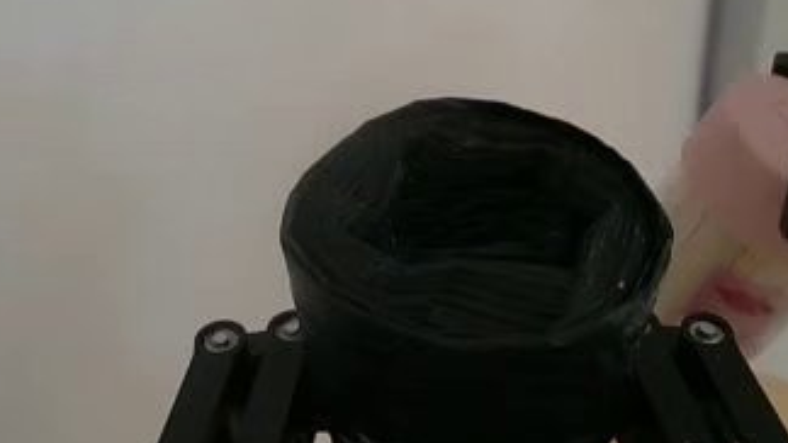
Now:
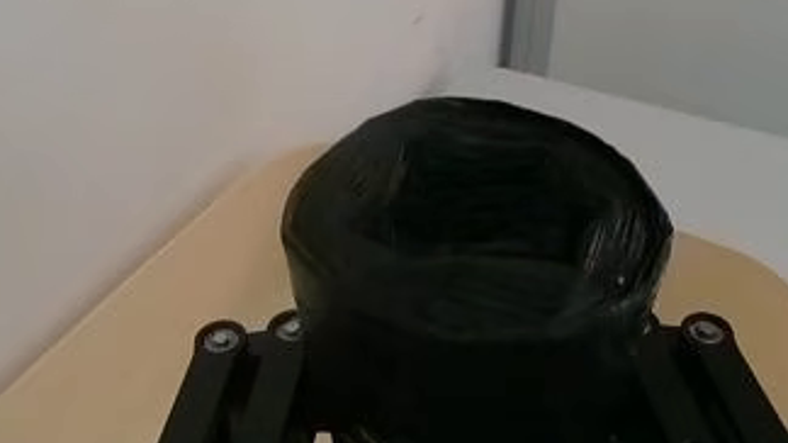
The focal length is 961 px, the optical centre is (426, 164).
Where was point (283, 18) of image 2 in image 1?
hidden
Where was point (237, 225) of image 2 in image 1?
hidden
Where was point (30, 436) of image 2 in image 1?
out of view
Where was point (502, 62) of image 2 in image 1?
hidden
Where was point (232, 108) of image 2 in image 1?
hidden
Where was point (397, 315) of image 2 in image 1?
on the gripper
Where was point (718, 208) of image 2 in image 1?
out of view
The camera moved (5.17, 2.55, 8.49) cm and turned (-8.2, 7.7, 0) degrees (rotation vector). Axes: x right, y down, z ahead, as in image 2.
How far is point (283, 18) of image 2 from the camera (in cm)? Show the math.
Same point in image 1: hidden, so can't triangulate
Depth by eye ~ 43.5 cm
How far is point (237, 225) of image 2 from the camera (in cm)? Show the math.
Same point in image 1: hidden, so can't triangulate
Depth by eye ~ 42.5 cm
